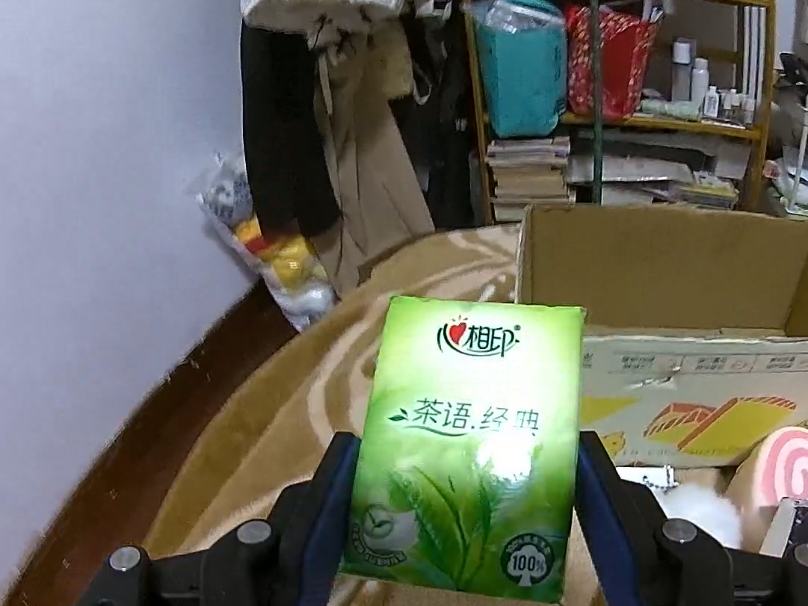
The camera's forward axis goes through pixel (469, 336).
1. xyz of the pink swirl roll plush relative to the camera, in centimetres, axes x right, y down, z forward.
18.4, 7.7, 20.1
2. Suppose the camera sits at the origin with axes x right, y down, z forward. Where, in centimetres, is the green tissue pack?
0.0, 3.2, 9.8
